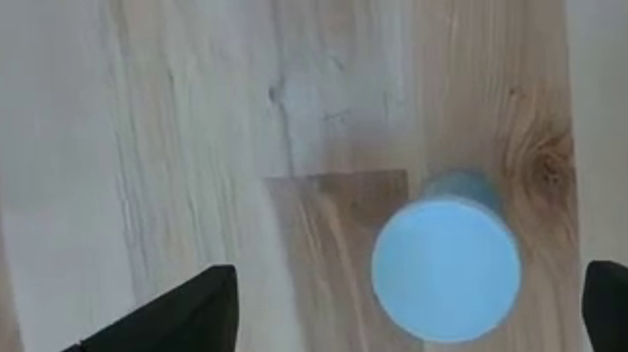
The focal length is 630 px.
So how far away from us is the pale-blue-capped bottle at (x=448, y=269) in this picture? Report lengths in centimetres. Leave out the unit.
10.9
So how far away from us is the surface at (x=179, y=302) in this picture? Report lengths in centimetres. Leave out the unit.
9.0
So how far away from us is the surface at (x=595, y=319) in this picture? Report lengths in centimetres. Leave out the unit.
9.9
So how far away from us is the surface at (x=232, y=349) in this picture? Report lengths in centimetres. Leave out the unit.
10.2
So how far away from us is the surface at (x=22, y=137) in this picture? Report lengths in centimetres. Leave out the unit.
20.0
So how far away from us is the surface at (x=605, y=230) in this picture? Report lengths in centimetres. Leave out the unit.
16.0
